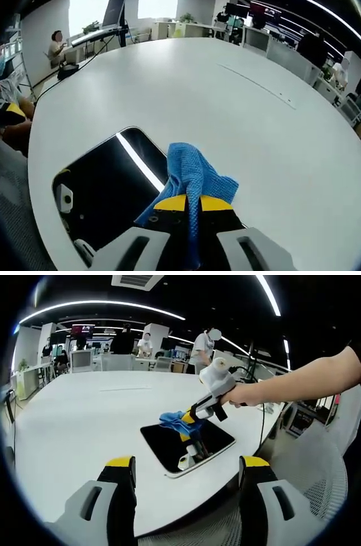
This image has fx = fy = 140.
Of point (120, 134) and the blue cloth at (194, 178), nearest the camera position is the blue cloth at (194, 178).
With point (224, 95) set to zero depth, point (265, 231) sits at -6.4 inches.
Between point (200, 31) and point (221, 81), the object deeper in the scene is point (200, 31).
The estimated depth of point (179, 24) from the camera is 110.5 inches.
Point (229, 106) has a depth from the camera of 9.4 inches.
